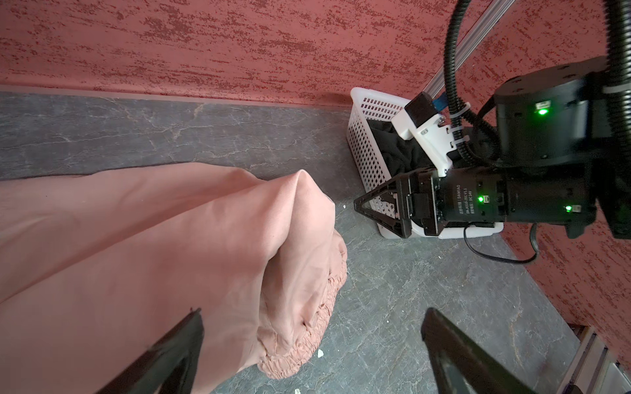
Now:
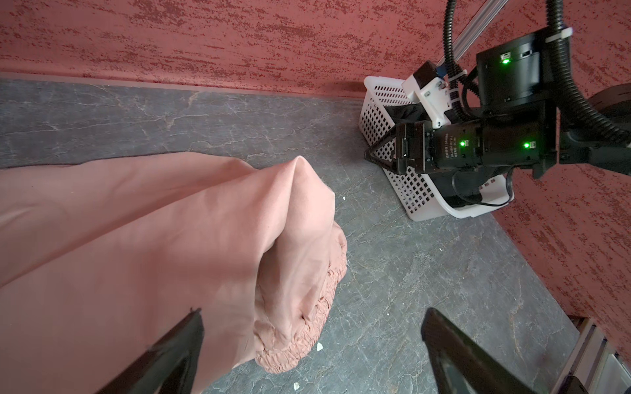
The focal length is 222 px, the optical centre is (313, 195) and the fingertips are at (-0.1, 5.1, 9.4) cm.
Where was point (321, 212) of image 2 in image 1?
[322, 222]
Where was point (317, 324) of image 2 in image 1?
[318, 330]
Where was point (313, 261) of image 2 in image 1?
[314, 268]
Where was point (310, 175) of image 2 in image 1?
[312, 187]
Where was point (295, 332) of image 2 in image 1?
[297, 338]
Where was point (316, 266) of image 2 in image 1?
[317, 273]
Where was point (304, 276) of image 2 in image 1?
[305, 283]
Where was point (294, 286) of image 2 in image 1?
[296, 292]
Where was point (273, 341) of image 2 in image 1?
[276, 347]
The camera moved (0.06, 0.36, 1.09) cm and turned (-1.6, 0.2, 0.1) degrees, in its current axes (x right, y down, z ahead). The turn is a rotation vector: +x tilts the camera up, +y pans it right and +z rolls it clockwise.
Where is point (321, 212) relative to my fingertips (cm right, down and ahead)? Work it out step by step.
Same point in image 1: (322, 222)
Lens distortion: small
Corrected for the turn = (322, 222) rotated by (1.6, -0.2, -0.1) degrees = (321, 216)
Parallax in y = 216 − 212 = 4 px, too small to triangulate
Depth by eye ≈ 19.4 cm
Right of the camera = (x − centre x) × depth ÷ focal length = (321 − 313) × 19.4 ÷ 222 = 0.7 cm
Down from the camera = (y − centre y) × depth ÷ focal length = (212 − 195) × 19.4 ÷ 222 = 1.5 cm
Offset = (right, down, depth) − fingertips = (0.7, 1.5, 19.4) − (-0.1, 5.1, 9.4) = (0.8, -3.6, 10.0) cm
Between the fingers? no
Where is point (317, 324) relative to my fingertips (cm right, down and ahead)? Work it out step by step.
Same point in image 1: (318, 330)
Lens distortion: small
Corrected for the turn = (318, 330) rotated by (1.6, -0.2, -0.1) degrees = (317, 322)
Parallax in y = 322 − 324 = -2 px, too small to triangulate
Depth by eye ≈ 26.1 cm
Right of the camera ≈ 0.6 cm
Down from the camera ≈ 14.2 cm
Offset = (right, down, depth) − fingertips = (0.6, 14.2, 26.1) − (-0.1, 5.1, 9.4) = (0.7, 9.1, 16.7) cm
Between the fingers? no
